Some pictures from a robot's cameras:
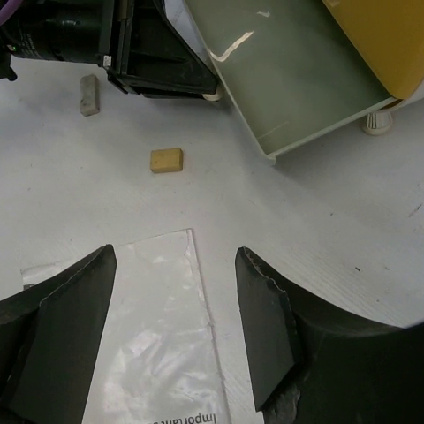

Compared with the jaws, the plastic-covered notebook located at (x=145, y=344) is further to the left in the image.
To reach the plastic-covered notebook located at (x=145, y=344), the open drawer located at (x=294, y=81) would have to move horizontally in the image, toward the left.
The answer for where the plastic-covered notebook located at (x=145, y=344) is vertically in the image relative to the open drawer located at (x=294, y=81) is down.
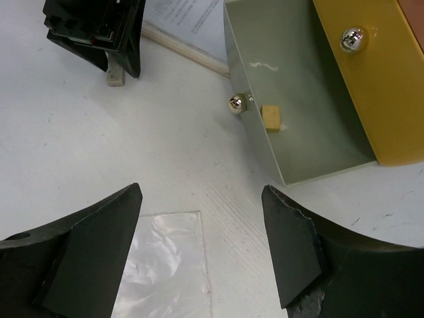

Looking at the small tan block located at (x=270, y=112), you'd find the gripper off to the left in this shot.
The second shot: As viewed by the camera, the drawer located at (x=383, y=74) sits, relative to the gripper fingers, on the right.
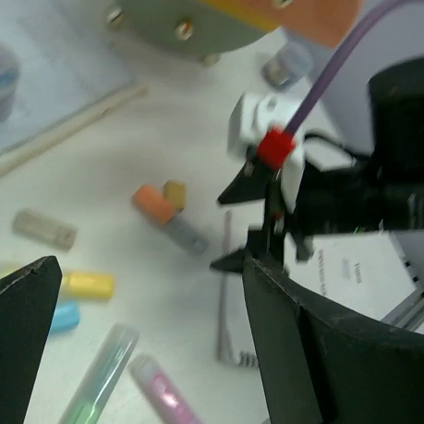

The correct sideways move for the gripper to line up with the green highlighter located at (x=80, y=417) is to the left.
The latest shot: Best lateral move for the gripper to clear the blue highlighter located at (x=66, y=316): right.
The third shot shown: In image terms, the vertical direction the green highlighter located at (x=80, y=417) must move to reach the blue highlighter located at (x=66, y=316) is up.
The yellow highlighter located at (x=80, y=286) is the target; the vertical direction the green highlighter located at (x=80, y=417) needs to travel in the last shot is up.
